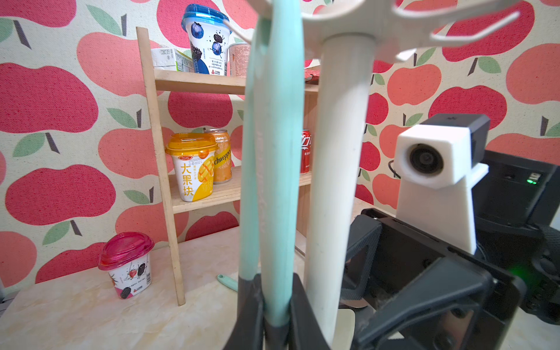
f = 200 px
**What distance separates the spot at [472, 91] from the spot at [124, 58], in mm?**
976 millimeters

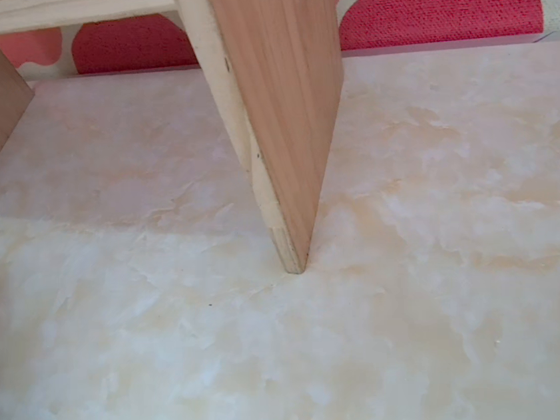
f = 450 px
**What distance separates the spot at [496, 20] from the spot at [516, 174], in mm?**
172 millimeters

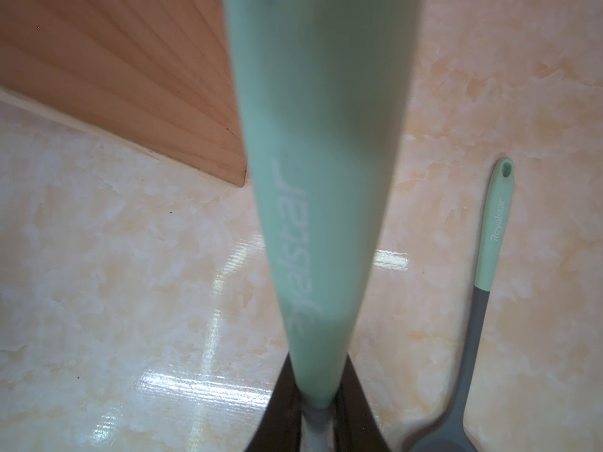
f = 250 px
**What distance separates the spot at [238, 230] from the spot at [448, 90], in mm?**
232 millimeters

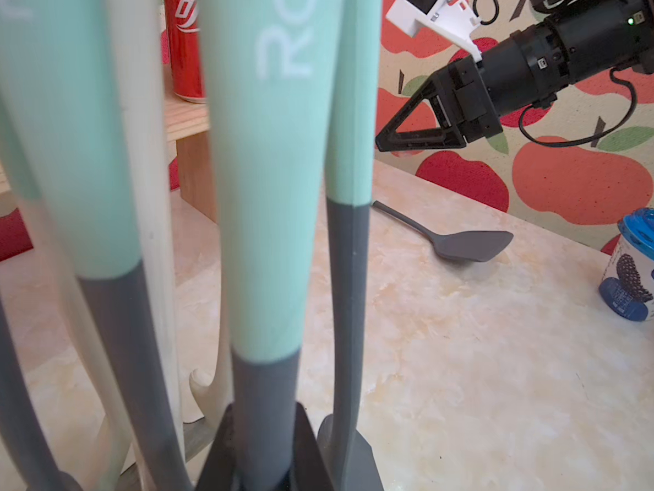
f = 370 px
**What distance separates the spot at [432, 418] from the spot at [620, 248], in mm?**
341 millimeters

